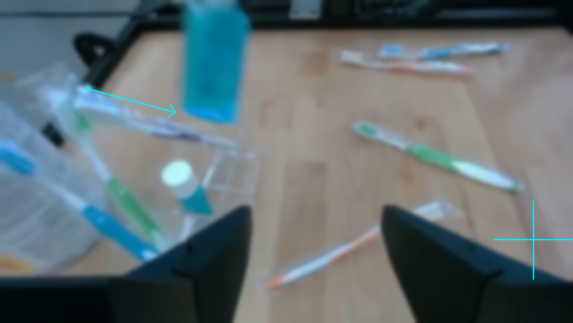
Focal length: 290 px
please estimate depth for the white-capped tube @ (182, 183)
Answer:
0.213 meters
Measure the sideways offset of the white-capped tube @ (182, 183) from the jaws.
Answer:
0.089 meters left
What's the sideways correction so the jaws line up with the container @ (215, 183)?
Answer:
0.094 meters left
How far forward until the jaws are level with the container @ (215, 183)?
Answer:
0.204 meters
